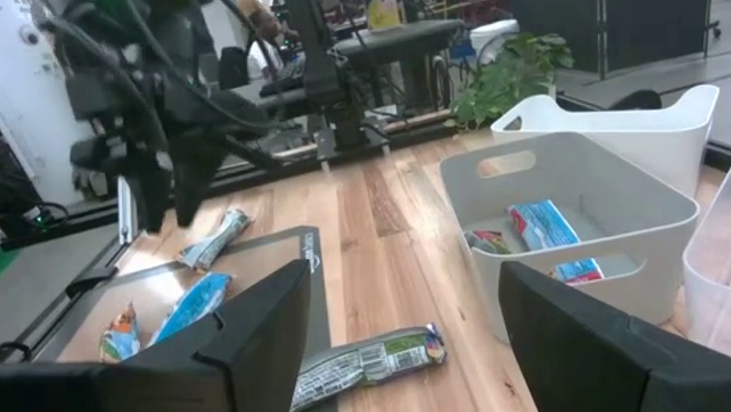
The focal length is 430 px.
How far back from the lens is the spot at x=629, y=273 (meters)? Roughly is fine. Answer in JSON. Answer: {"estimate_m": 0.28}
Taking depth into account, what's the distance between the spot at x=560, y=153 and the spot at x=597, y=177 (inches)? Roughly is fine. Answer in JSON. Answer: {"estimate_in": 2}
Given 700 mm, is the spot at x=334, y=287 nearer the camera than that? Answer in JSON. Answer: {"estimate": true}
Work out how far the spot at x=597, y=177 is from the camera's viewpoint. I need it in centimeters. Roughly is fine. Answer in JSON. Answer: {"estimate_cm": 39}
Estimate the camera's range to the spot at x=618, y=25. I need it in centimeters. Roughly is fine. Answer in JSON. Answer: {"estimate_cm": 344}
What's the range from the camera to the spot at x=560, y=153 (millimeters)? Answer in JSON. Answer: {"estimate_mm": 430}
